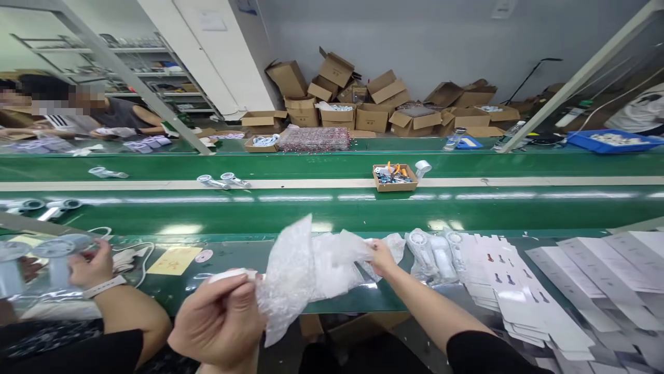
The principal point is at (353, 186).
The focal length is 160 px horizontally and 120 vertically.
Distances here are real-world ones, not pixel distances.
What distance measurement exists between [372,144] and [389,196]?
0.568 meters

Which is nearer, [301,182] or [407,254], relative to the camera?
[407,254]

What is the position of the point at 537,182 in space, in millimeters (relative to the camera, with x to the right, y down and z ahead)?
(1056, -31, 934)

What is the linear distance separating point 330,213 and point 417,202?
0.423 metres

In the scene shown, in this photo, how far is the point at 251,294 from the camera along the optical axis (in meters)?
0.156

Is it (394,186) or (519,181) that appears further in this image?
(519,181)

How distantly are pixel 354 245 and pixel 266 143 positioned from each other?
1084 millimetres

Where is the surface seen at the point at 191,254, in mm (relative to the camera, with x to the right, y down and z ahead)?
(-585, 322, 583)

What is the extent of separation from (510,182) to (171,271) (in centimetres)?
158.1

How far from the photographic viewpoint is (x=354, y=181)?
2.846 ft

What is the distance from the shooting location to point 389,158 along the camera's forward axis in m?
1.167

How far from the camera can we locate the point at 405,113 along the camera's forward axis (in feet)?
8.844

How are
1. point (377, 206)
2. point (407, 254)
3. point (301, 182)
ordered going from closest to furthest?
1. point (407, 254)
2. point (377, 206)
3. point (301, 182)

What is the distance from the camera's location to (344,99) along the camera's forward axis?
10.096 feet

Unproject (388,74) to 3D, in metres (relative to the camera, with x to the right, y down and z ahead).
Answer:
(0.568, -2.502, 2.725)

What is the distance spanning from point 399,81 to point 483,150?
2.636m

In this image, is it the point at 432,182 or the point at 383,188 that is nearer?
the point at 383,188

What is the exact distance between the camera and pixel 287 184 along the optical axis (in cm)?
84.5

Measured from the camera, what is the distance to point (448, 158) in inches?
48.81

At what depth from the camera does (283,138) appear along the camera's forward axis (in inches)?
43.33

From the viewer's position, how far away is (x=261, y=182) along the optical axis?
844 millimetres

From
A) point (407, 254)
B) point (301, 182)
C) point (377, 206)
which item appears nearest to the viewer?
point (407, 254)

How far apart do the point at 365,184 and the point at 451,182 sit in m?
0.498
